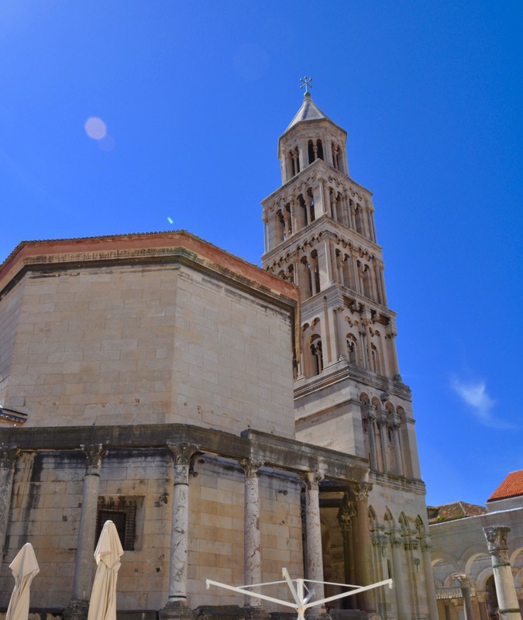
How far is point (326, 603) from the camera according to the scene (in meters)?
20.5

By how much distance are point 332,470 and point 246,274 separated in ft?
22.8

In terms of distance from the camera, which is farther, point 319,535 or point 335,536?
point 335,536

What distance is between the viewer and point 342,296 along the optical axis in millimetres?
40906

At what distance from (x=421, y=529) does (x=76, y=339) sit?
86.2 ft

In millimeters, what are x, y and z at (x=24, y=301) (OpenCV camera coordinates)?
(-7163, -269, 18594)

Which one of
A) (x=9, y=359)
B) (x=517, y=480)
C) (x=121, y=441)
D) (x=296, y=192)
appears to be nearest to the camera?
(x=121, y=441)

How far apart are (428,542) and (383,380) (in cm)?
990

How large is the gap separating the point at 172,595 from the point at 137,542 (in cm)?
191

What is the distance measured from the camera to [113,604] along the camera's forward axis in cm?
1155

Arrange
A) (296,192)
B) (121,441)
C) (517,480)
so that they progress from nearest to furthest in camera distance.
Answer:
1. (121,441)
2. (517,480)
3. (296,192)

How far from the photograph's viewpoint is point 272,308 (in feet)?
69.9

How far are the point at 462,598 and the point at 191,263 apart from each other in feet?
111

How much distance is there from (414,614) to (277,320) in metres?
21.5

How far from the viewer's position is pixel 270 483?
1769 centimetres

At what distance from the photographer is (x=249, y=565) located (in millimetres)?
14945

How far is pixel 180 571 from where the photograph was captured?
1372 cm

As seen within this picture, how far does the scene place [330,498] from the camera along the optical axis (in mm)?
20078

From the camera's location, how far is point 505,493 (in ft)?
134

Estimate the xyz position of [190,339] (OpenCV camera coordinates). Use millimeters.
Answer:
(-2064, 851, 18016)

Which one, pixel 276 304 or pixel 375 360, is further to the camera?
pixel 375 360

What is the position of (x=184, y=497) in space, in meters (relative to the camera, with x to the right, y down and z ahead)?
(-1.83, 4.41, 14.50)

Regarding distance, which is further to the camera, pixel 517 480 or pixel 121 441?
pixel 517 480
